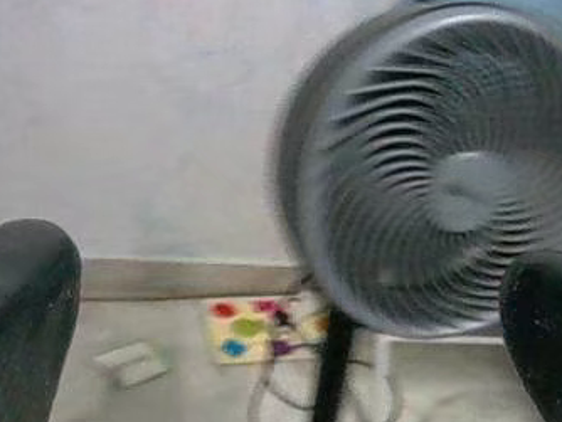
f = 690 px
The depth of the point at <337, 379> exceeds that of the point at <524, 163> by 18.0 centimetres.
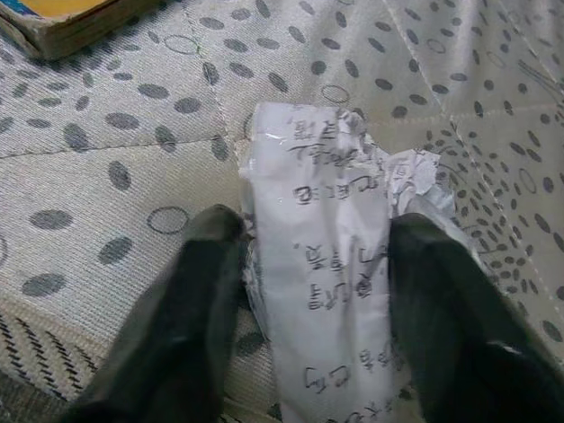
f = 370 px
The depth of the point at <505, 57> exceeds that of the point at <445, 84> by 2.6 centimetres.
